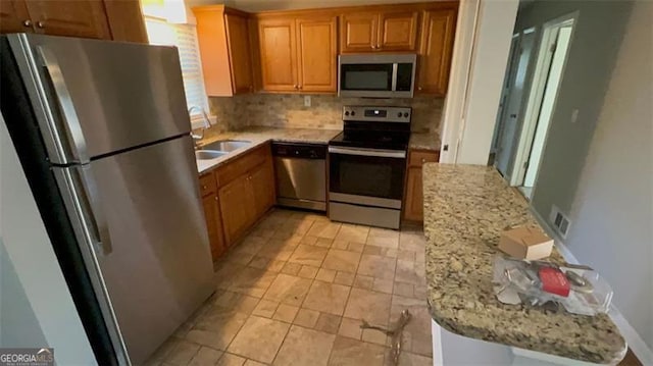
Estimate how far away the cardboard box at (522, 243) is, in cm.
91.1
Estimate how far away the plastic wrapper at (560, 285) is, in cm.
75.1
